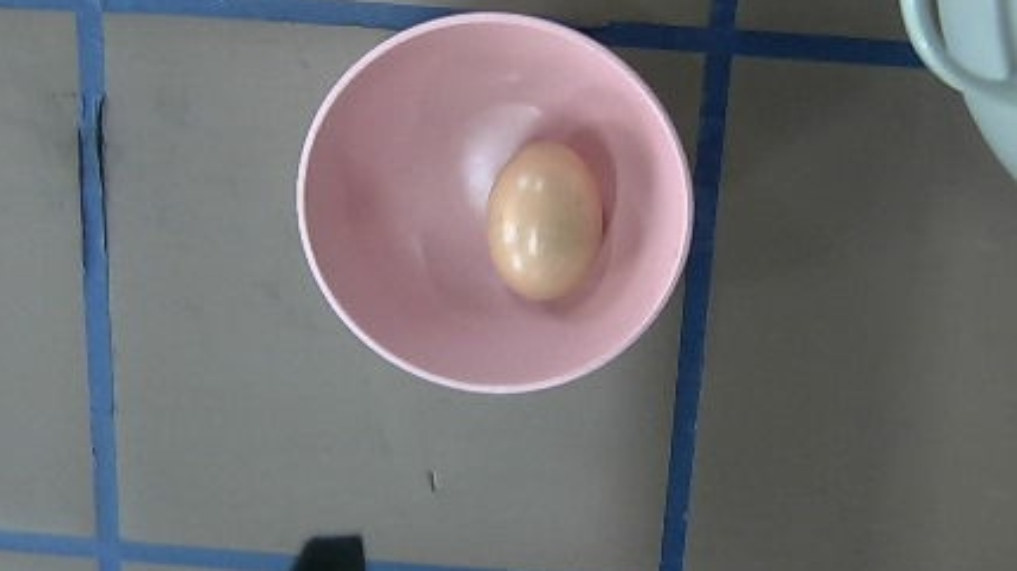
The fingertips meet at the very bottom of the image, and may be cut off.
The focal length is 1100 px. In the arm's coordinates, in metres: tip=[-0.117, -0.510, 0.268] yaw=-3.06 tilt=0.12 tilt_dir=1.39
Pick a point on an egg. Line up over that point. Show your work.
Egg: at (548, 216)
Where the gripper would land: (665, 192)
Error right in the picture ≈ -0.041 m
Error up in the picture ≈ -0.014 m
Picture right, in the arm's axes = (cos(yaw), sin(yaw)) = (cos(-3.06), sin(-3.06)) = (-0.997, -0.082)
Picture up, in the arm's axes = (-sin(yaw), cos(yaw)) = (0.082, -0.997)
Move = error right · picture right + error up · picture up = -0.041 · (-0.997, -0.082) + (-0.014) · (0.082, -0.997) = (0.040, 0.017) m
New position = tip + move = (-0.117, -0.510) + (0.040, 0.017) = (-0.077, -0.493) m
Length of the move = √(0.040² + 0.017²) = 0.043 m
Lined up before moving (within 0.02 m)? 0.043 ≥ 0.02, so no
